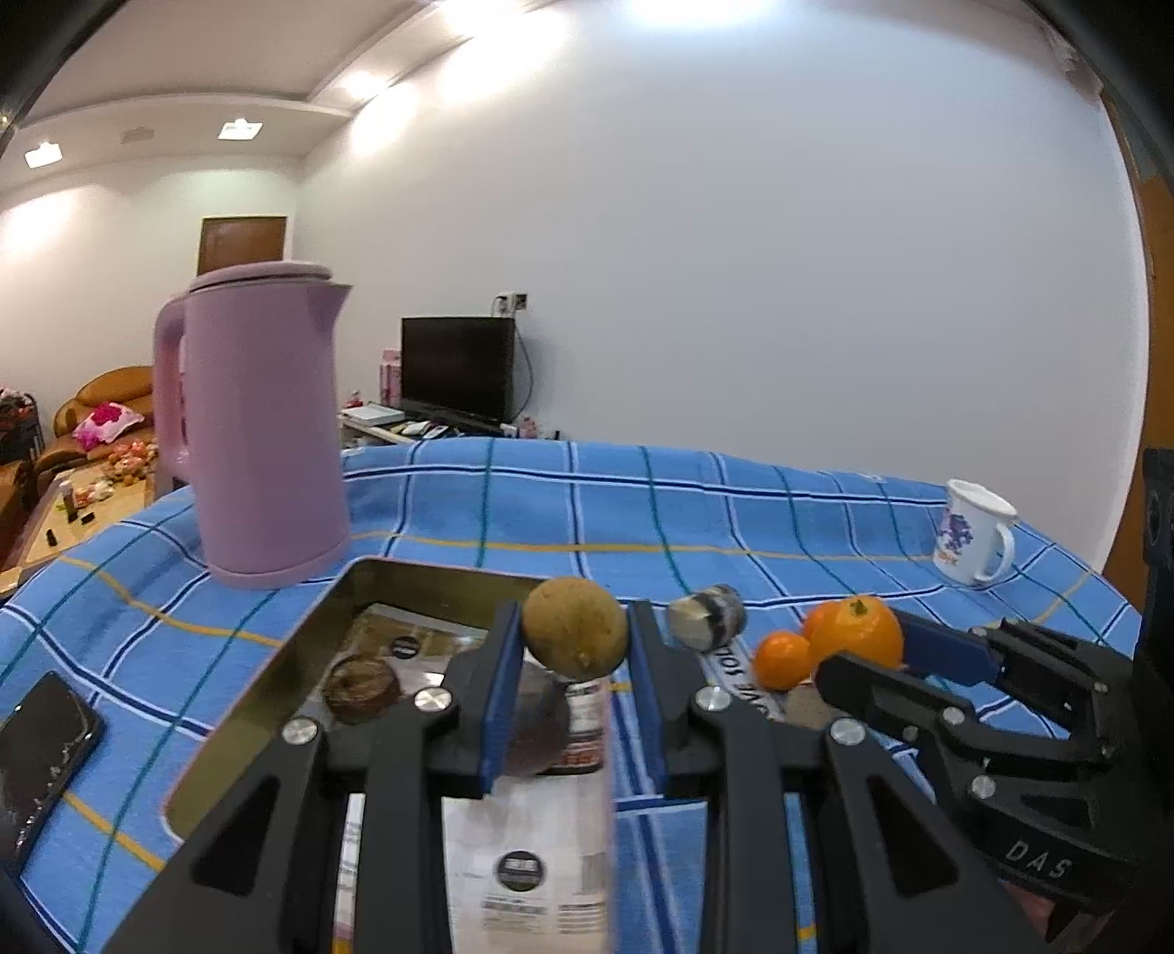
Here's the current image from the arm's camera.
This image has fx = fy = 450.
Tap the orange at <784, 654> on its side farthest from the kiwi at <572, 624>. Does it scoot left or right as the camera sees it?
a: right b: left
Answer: b
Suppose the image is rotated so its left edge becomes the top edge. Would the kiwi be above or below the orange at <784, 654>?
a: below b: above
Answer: b
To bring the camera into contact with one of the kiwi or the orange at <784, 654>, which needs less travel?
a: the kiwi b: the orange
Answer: a
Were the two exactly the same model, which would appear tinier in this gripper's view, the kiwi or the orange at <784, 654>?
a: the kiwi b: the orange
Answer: b
